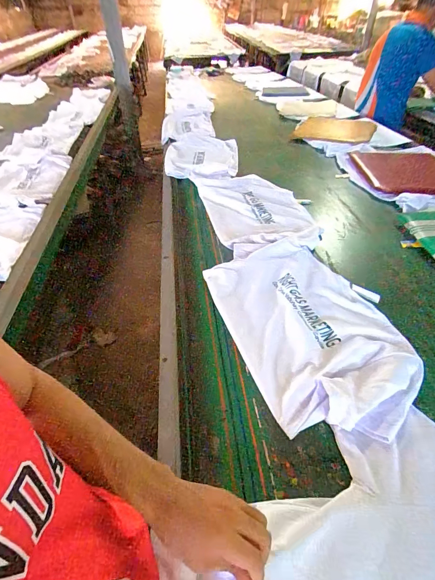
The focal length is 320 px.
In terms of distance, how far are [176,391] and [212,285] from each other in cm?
29.8

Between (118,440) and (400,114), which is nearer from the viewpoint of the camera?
(118,440)

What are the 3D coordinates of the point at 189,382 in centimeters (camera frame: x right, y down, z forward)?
(-6.0, 19.9, 68.8)

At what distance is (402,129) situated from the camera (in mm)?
2037

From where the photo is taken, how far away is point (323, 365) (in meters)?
0.657

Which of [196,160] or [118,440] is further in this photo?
[196,160]

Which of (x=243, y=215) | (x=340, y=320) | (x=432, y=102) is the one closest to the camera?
(x=340, y=320)

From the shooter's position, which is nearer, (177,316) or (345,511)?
(345,511)

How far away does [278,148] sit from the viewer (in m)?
1.701

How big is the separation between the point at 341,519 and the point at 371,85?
7.877 feet

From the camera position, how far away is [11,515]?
0.218m

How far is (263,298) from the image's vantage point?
2.679 ft

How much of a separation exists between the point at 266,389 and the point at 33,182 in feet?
4.453

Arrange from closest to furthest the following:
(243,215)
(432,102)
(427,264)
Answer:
(427,264) < (243,215) < (432,102)

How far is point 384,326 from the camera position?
0.727 meters

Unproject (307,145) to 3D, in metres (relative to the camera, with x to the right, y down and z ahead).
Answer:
(0.479, -0.766, 1.696)

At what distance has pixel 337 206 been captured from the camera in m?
1.205

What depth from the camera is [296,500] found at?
471 millimetres

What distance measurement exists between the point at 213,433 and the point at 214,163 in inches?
49.02

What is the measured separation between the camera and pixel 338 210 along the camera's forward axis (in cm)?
119.1

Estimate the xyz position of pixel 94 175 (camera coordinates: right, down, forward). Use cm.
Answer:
(-58.7, -54.7, 152.7)

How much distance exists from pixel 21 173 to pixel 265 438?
1.516m

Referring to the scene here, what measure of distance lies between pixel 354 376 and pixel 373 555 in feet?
0.940
